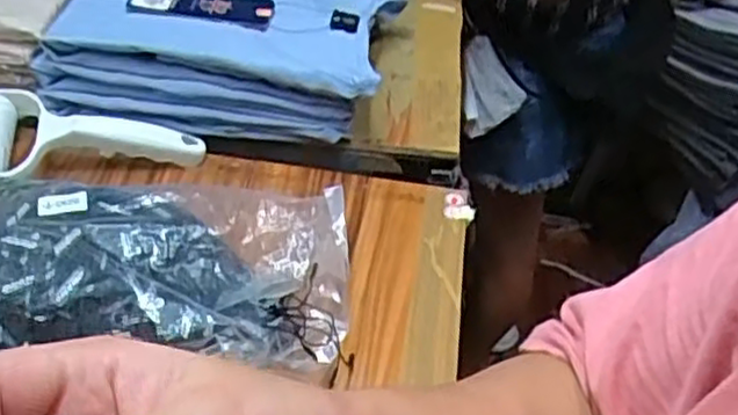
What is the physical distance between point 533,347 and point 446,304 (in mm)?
164

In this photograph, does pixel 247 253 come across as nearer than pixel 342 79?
Yes

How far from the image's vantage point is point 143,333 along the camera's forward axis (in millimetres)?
447

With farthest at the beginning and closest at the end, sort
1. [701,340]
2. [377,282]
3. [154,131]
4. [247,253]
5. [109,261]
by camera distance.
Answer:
[154,131] → [377,282] → [247,253] → [109,261] → [701,340]

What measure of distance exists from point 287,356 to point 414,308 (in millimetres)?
113

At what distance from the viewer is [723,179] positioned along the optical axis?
154.6 cm

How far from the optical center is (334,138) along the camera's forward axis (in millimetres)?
662

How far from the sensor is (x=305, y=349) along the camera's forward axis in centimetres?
47.8

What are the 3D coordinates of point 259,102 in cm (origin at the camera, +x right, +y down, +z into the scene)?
(-8.9, -8.4, 64.5)

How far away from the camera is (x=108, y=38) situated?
63.2 centimetres

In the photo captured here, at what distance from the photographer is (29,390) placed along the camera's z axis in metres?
0.18

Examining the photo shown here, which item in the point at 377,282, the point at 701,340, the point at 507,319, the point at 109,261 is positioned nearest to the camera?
the point at 701,340

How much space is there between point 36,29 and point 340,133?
26.0cm

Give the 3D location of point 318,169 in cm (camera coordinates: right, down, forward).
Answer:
(-4.2, -3.0, 65.3)

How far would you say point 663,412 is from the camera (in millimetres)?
321

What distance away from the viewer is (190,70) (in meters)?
0.64

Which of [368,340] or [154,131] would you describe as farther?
[154,131]

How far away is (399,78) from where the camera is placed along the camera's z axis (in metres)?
0.77

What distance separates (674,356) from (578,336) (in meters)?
0.08

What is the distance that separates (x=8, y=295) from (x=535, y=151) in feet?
2.55

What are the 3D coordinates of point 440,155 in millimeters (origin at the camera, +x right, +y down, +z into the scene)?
(57, -41, 673)

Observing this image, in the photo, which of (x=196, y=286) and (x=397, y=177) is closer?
(x=196, y=286)

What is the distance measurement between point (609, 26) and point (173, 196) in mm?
678
